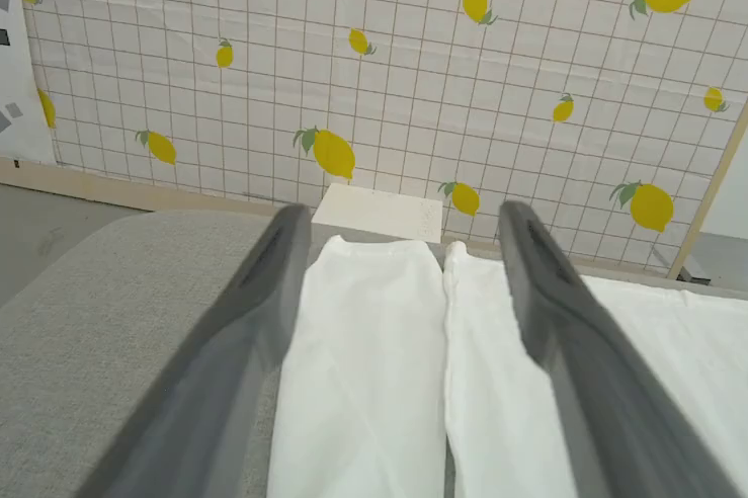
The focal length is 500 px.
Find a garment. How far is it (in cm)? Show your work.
Pixel: (358, 440)
Edge pixels: (277, 400), (442, 408)
Apparent size = √((442 - 277)² + (408 - 400)²) = 165 px
Actual size ≈ 8.8 cm
Distance = focal length · actual size / apparent size = 500 · 8.8 / 165 = 26.7 cm
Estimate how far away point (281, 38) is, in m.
0.857
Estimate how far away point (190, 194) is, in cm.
102.1
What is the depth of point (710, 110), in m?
0.817
